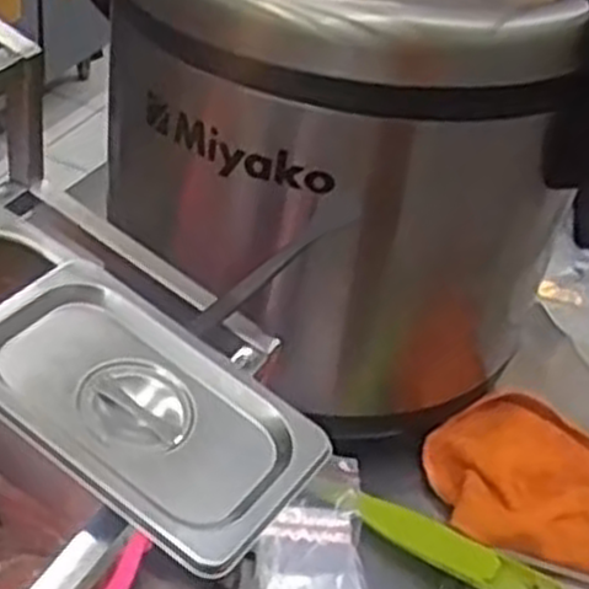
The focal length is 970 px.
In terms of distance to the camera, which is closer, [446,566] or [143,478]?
[143,478]

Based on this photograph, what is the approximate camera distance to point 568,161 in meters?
0.99

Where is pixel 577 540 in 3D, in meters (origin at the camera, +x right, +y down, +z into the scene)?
(0.202, 0.177, 0.702)

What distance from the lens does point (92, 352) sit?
0.48 m

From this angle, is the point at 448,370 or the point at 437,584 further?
the point at 448,370

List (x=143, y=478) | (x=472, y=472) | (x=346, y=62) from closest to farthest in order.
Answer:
(x=143, y=478) → (x=346, y=62) → (x=472, y=472)

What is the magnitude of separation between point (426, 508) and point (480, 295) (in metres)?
0.17

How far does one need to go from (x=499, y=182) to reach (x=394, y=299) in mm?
121

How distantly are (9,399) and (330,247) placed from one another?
335 millimetres

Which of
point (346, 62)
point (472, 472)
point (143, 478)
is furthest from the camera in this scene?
point (472, 472)

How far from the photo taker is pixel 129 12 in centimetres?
69.0

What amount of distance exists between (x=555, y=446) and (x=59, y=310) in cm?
45.2

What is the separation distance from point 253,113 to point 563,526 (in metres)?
0.37

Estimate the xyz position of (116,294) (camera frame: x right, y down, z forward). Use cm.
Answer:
(-9.2, 0.0, 49.5)

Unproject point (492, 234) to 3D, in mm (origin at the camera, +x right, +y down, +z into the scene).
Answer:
(143, -43, 725)

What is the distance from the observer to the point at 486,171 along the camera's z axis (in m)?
0.69

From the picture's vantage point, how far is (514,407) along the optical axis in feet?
2.66

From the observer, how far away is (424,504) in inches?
29.81

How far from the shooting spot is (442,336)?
0.78m

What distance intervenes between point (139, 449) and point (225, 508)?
0.05 m

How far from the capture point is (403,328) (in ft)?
2.52

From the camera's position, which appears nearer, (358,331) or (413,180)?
(413,180)

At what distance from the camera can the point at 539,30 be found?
0.66 meters
